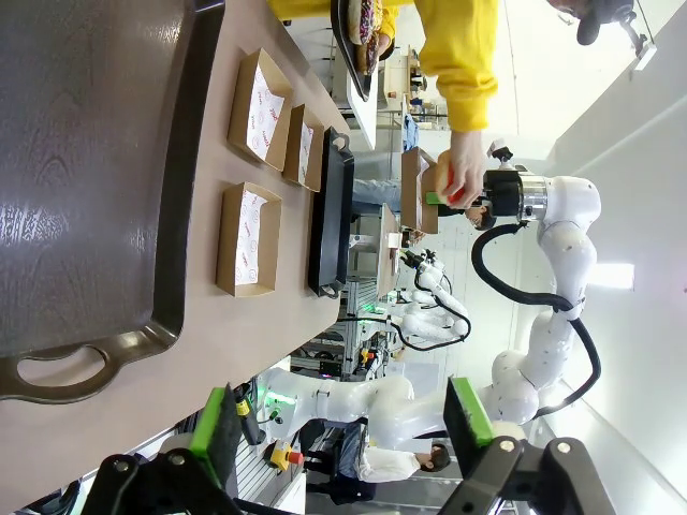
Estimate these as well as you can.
- point (x=472, y=429)/point (x=104, y=170) farther from lens: Point (x=104, y=170)
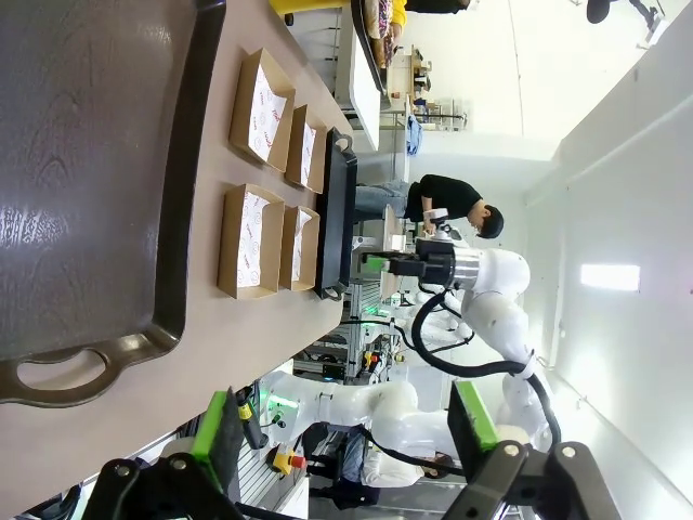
- point (x=101, y=387)/point (x=121, y=388) farther from lens: Point (x=121, y=388)
